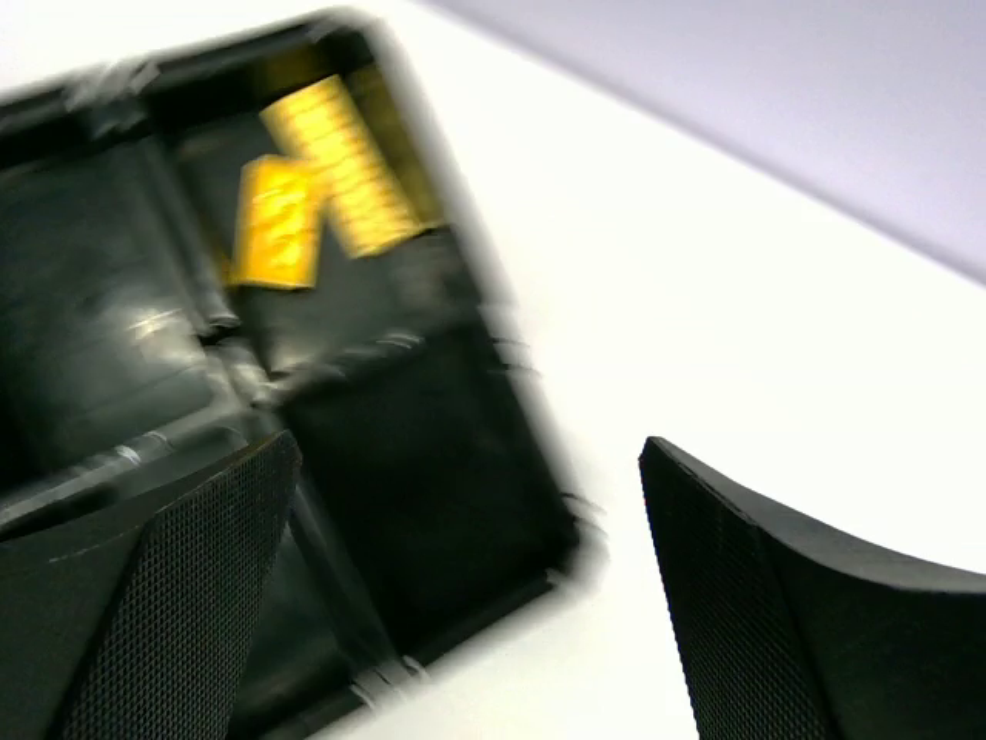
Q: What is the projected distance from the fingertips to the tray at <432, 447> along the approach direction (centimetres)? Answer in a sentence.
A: The approach depth from the fingertips to the tray at <432, 447> is about 12 cm.
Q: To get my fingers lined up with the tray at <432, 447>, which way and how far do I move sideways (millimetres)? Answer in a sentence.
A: Compared with the fingertips, the tray at <432, 447> sits off to the side by 32 mm left.
